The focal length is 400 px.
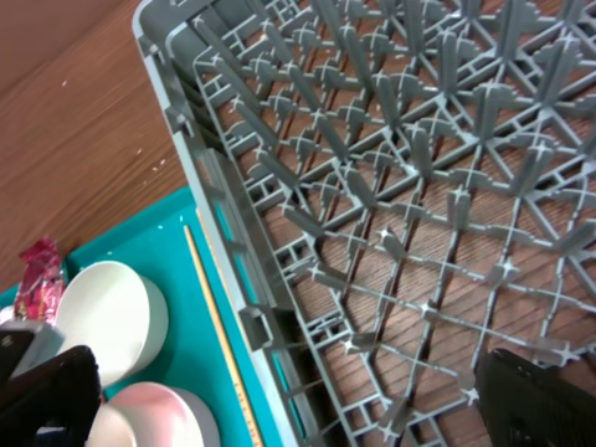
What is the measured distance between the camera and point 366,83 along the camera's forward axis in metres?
0.373

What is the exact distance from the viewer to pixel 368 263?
13.69 inches

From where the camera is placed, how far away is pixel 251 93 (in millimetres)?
396

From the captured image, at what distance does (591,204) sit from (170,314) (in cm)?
37.5

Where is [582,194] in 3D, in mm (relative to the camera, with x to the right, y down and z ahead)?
(203, -21, 289)

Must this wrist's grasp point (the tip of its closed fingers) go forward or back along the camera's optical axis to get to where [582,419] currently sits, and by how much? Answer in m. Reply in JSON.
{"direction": "back", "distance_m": 0.030}

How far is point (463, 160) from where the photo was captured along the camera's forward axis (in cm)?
33.7

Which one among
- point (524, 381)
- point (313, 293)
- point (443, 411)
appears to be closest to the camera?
point (524, 381)

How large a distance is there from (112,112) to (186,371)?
1.132 feet

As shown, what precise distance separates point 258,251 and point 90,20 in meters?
0.474

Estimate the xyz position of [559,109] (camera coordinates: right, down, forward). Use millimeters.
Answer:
(203, -88, 315)

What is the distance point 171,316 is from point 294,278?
14.0 cm

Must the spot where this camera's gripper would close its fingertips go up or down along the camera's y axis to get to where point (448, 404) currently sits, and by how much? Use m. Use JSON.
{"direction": "down", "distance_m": 0.097}

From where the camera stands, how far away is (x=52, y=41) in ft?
1.890

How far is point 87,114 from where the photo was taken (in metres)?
0.535

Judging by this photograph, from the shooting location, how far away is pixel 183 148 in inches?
12.81

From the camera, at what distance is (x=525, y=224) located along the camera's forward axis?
1.006ft

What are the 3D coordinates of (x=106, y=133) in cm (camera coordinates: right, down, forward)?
(-24.8, -11.6, 51.2)

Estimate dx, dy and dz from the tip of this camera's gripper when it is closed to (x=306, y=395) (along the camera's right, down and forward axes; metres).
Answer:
(0.008, 0.086, 0.188)

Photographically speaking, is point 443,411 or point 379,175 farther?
point 379,175

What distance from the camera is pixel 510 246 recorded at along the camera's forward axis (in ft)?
1.006

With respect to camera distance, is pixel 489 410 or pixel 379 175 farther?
pixel 379 175

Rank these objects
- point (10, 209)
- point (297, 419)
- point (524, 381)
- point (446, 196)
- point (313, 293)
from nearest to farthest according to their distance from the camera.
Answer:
point (524, 381) < point (297, 419) < point (446, 196) < point (313, 293) < point (10, 209)

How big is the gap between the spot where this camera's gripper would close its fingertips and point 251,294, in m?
0.218

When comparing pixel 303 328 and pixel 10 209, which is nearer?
pixel 303 328

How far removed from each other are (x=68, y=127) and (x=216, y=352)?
0.384 metres

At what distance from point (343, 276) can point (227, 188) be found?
127 mm
